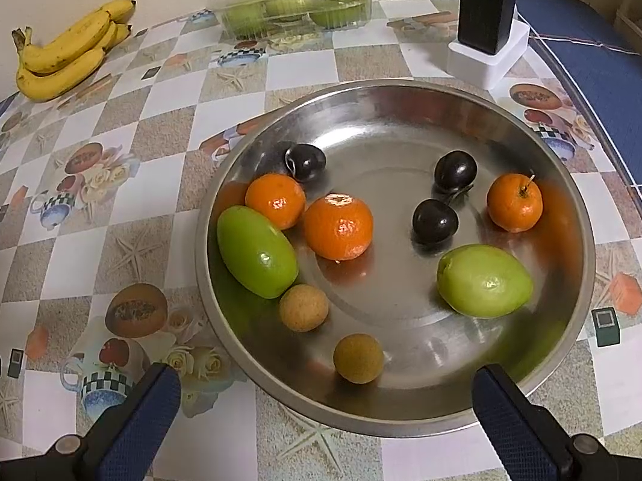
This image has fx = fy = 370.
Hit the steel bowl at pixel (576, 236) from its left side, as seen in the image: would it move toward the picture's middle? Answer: no
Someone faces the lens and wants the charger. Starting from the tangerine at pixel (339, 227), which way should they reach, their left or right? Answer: left
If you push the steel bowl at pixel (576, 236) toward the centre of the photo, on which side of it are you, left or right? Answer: right
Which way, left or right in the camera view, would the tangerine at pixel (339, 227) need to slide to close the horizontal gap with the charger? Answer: right
